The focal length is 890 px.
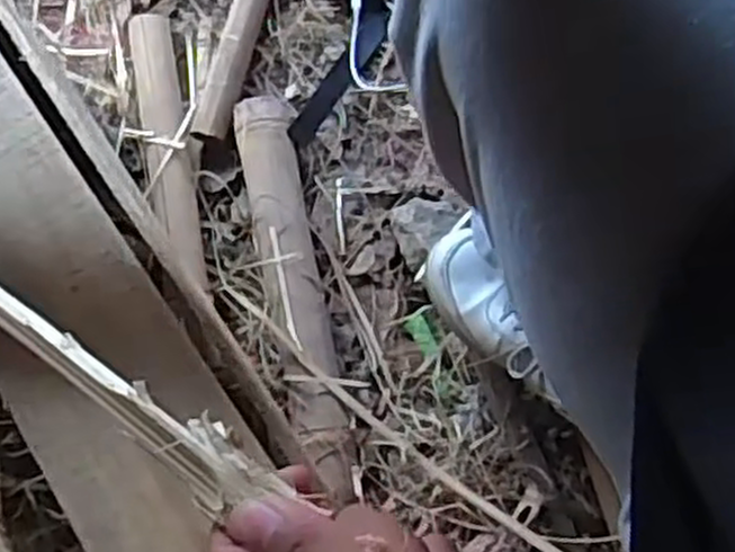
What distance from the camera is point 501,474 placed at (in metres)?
0.817

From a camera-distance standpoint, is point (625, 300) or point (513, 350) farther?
point (513, 350)

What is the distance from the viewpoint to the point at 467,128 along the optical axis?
0.491 meters

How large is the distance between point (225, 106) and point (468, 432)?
40.7 centimetres

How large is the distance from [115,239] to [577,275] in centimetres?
25.2

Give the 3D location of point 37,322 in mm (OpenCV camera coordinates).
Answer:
(-128, 18, 343)

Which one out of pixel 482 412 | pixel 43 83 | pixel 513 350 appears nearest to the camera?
pixel 43 83

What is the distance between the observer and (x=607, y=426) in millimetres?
533

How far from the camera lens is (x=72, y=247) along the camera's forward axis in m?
0.475

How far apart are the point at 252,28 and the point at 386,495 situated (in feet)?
1.627

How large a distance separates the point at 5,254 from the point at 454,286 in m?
0.399

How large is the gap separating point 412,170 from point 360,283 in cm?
12.9

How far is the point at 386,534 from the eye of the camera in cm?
27.6

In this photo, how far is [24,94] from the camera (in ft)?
1.686

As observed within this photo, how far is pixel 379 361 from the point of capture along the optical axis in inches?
33.48

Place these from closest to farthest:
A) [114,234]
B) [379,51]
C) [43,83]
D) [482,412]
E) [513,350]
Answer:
[114,234] → [43,83] → [513,350] → [482,412] → [379,51]

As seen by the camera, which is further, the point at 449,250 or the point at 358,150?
the point at 358,150

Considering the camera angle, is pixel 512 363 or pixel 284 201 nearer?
pixel 512 363

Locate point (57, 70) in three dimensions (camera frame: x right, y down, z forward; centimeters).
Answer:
(-33.3, -22.1, 95.4)

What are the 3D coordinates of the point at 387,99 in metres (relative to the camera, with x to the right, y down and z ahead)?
(0.021, -0.183, 0.929)

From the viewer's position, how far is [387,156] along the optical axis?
91.3cm

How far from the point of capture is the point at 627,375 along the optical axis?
501 millimetres

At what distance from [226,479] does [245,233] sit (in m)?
0.617
